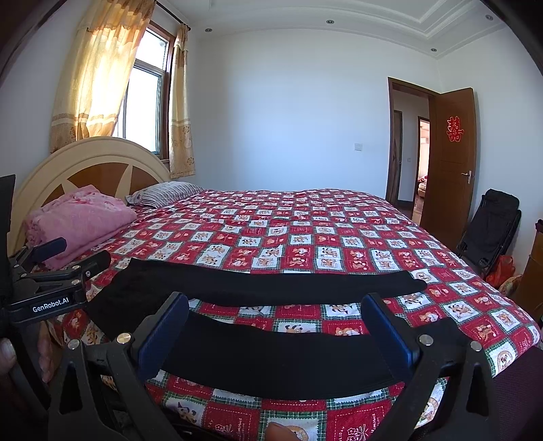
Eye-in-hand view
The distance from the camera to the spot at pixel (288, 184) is 2.53 m.
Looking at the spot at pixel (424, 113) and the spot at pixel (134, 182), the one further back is the spot at pixel (424, 113).
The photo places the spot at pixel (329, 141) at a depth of 2.28 m.
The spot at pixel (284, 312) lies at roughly 0.42 m from the camera.
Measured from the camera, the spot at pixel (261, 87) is 2.09 m away.
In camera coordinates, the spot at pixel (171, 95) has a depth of 1.58 m.
